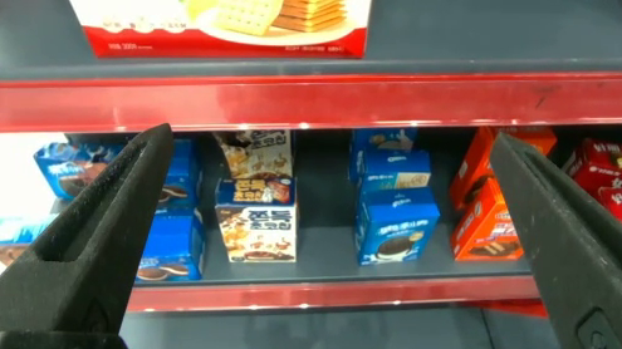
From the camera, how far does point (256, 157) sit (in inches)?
26.03

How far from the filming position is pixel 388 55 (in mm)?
321

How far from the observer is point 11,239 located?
0.853 metres

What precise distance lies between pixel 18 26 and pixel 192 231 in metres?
0.343

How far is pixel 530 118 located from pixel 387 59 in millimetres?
125

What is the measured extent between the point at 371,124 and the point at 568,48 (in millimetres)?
169

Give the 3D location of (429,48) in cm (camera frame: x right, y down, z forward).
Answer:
(9.4, -10.1, 32.9)

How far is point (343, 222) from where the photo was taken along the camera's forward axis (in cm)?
69.4

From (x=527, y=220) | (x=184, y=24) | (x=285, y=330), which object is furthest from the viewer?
(x=285, y=330)

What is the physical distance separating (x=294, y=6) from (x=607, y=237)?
243 mm

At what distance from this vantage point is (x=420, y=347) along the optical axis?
0.902 meters

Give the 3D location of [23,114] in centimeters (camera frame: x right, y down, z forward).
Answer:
(-23.2, -4.8, 32.4)

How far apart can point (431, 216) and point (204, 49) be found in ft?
1.276

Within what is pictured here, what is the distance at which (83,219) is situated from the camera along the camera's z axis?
0.287 ft

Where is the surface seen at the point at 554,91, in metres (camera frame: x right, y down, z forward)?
(0.186, -0.064, 0.319)

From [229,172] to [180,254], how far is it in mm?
186

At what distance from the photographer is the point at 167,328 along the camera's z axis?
902mm

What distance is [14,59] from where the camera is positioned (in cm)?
31.5

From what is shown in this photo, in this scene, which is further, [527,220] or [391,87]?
[391,87]

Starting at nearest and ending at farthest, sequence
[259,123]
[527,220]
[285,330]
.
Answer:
[527,220]
[259,123]
[285,330]

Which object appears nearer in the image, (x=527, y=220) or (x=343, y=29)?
(x=527, y=220)

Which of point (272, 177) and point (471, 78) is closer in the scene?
point (471, 78)

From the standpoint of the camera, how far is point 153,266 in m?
0.584
